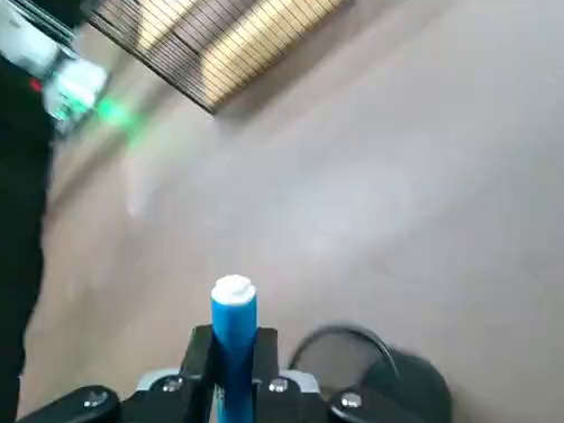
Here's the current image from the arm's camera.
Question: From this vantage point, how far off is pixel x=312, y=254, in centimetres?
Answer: approximately 47.8 centimeters

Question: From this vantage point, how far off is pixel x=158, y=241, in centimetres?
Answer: approximately 68.2 centimeters

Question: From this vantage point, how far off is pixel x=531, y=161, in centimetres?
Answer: approximately 37.1 centimeters

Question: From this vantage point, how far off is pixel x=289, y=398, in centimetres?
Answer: approximately 10.5 centimeters

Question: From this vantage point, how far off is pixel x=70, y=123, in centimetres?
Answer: approximately 119.8 centimeters

